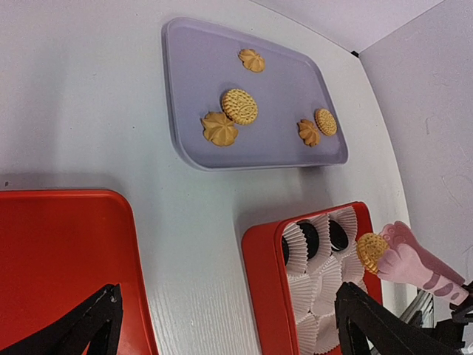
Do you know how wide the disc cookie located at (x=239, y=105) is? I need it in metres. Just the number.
0.048
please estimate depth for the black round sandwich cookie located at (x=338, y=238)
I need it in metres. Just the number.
0.313
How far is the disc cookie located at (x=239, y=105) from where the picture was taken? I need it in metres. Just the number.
0.298
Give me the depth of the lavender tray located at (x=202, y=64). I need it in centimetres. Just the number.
30.3
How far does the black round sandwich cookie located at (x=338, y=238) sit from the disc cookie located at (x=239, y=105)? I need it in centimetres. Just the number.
22.0
